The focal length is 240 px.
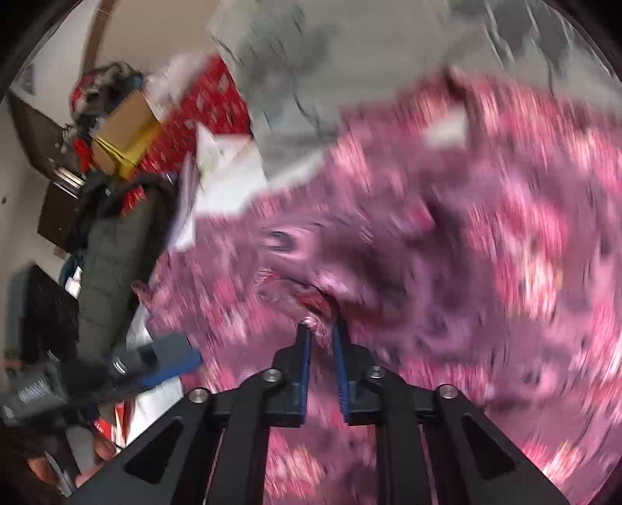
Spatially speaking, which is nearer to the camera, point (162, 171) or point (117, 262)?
point (117, 262)

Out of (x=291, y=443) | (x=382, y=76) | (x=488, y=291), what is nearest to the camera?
(x=488, y=291)

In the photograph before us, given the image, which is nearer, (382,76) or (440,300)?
(440,300)

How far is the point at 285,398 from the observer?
6.9 cm

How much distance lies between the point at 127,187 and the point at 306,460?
0.586m

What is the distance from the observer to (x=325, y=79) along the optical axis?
158 millimetres

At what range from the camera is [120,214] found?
384 millimetres

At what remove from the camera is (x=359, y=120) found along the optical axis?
0.518 ft

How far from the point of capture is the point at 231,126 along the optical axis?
0.398 metres

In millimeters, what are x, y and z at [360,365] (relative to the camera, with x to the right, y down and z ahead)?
(17, 38, 83)

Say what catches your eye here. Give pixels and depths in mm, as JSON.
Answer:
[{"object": "sleeve", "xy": [311, 311], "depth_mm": 111}]

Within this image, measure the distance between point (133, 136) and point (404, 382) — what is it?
846mm

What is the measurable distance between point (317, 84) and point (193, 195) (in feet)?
1.246

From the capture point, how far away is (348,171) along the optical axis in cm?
15.0

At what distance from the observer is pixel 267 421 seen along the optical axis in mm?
62

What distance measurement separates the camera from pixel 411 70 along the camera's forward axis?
12.6 centimetres

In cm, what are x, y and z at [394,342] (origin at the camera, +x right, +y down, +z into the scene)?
(3.9, 3.8, 10.8)

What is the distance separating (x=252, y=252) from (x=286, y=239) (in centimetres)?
7.3
